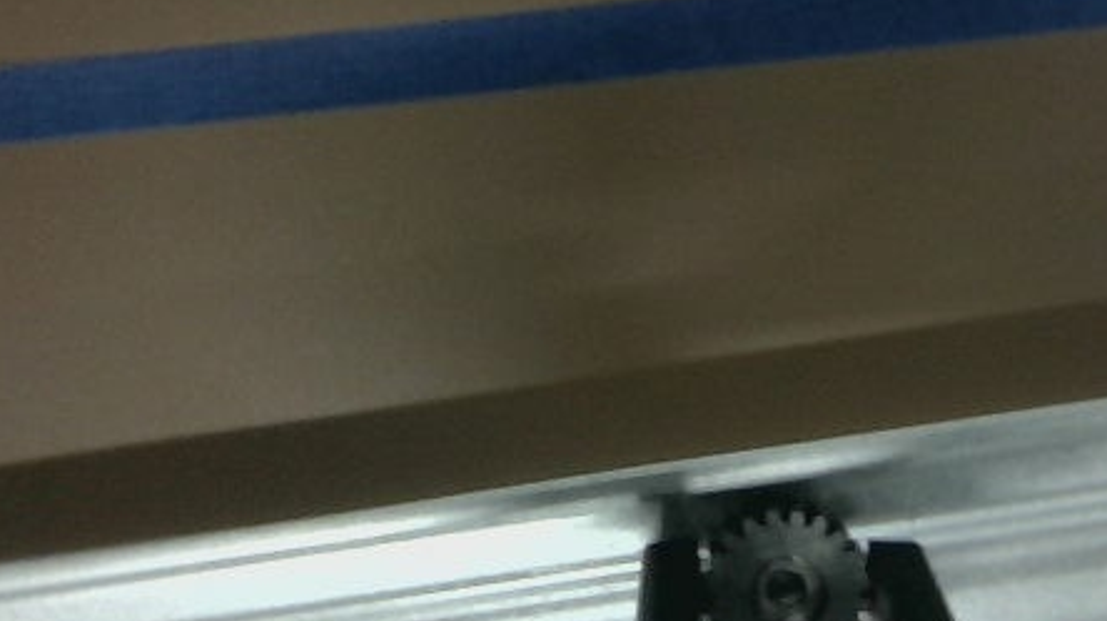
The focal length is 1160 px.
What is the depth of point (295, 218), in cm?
15.3
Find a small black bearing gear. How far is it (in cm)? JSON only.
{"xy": [789, 584], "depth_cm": 14.6}
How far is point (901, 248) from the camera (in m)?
0.156
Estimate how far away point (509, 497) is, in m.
0.154
